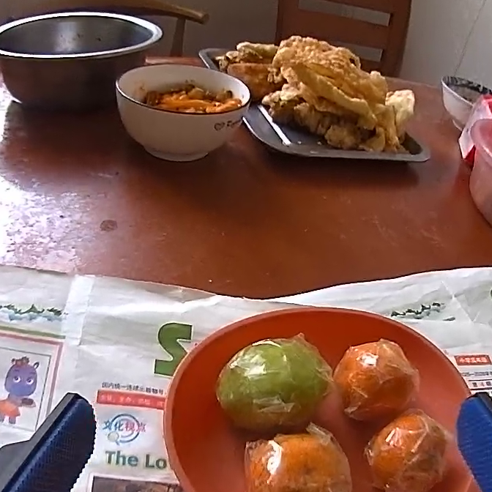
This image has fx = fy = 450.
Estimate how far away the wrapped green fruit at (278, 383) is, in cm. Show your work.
Physical size ≈ 5.0 cm
Opposite edges: (230, 420), (319, 354)
Size in the image = √((319 − 230)² + (420 − 354)²) = 111 px
Depth = focal length × physical size / size in the image = 450 × 5.0 / 111 = 20.3 cm
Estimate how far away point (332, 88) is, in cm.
41.9
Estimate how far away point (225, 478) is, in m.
0.178
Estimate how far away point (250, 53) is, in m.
0.506
